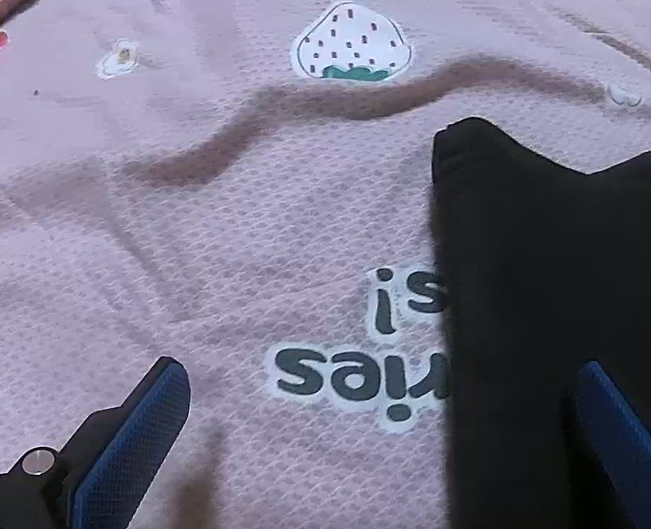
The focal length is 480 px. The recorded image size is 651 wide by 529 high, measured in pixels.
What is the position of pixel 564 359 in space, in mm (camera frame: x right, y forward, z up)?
(75, 136, -32)

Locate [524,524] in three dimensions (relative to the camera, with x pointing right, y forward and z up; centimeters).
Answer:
(5.3, 11.1, -7.4)

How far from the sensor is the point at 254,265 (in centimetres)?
16.7

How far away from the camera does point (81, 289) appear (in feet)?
0.530

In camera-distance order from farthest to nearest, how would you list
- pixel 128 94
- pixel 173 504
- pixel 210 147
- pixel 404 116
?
pixel 128 94 → pixel 404 116 → pixel 210 147 → pixel 173 504

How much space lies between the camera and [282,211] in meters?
0.176

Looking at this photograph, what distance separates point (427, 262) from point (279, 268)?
5.4cm

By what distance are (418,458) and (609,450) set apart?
6.8 cm

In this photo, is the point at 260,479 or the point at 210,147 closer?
the point at 260,479

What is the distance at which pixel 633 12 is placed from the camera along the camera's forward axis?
0.959 feet

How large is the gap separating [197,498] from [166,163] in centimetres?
11.7

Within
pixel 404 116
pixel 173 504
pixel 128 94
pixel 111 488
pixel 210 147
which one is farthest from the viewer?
pixel 128 94

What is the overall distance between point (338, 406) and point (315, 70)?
0.483 ft

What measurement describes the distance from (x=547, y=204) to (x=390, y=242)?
0.197 feet

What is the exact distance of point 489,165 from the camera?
6.04 inches

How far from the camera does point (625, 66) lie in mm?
247

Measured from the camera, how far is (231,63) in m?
0.225

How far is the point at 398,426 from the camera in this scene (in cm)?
14.8

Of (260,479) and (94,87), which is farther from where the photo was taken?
(94,87)

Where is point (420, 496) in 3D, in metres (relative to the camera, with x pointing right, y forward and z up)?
(0.028, 0.137, -0.075)

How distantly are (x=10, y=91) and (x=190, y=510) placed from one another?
0.866ft

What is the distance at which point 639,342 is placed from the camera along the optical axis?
5.53 inches

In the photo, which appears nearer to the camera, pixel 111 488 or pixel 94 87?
pixel 111 488
